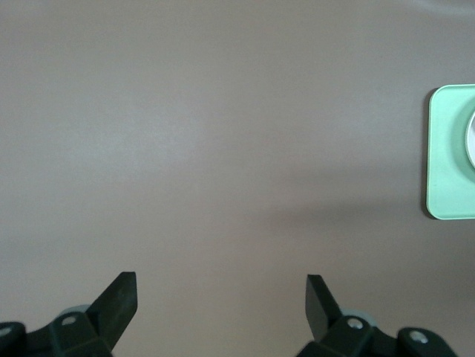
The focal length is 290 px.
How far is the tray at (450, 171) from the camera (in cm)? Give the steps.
True size: about 26.7 cm
Edge pixels: (450, 85), (450, 219)
Size in pixels = 219 - 85 = 134 px
Depth = focal length * true size / size in pixels = 290 * 26.7 / 134 = 57.8 cm
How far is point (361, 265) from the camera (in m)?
0.590
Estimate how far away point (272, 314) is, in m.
0.596
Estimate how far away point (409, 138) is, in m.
0.571
